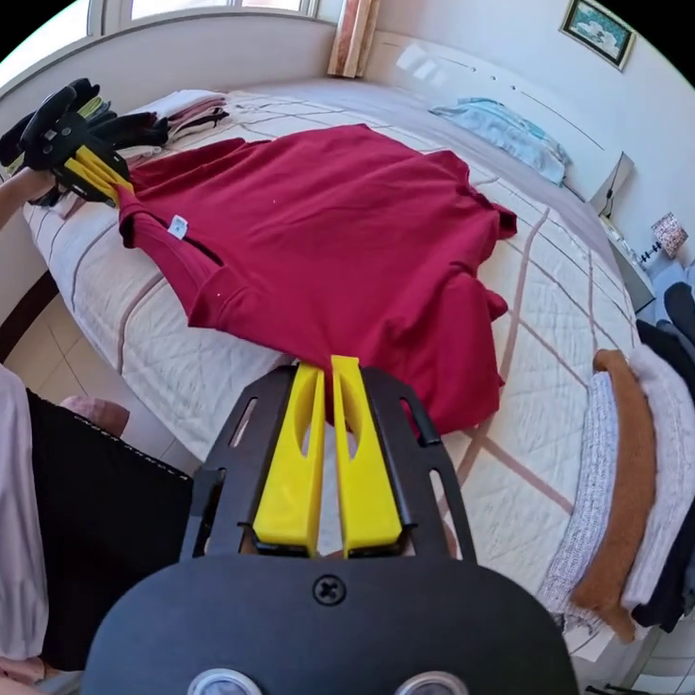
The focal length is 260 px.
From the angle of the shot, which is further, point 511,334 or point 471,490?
point 511,334

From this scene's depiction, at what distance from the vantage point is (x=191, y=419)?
24.6 cm

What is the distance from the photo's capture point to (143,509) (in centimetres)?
20.5

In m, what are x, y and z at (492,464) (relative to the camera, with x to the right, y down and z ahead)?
(0.149, 0.113, 0.228)

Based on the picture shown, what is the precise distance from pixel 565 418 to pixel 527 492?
0.135m

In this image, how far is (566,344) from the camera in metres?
0.357

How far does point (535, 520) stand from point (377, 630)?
0.291m

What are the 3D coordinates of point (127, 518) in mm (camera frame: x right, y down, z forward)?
(-246, 177, 188)

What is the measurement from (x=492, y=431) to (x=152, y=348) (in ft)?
1.271

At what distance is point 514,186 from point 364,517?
1.056 metres

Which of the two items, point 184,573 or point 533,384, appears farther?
point 533,384

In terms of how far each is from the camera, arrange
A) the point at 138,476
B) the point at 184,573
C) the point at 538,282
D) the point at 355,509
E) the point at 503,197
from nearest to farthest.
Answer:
the point at 184,573 < the point at 355,509 < the point at 138,476 < the point at 538,282 < the point at 503,197

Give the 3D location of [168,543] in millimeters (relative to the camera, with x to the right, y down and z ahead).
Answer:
(-197, 205, 193)

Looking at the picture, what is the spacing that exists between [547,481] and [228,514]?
0.330 metres

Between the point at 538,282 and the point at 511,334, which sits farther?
the point at 538,282

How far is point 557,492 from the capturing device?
220 mm

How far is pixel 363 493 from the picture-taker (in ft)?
0.210

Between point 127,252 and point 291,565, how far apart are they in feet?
1.386

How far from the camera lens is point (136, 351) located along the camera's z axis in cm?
26.0

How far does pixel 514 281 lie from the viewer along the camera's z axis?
401mm

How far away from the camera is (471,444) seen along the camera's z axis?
0.236 meters

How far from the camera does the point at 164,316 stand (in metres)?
0.256

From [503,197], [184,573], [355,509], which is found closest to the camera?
[184,573]
